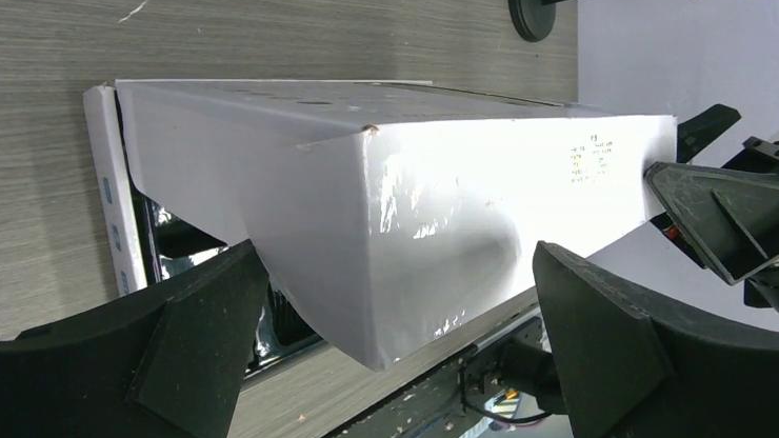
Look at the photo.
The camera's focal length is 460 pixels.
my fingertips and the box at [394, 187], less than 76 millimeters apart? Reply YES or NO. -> YES
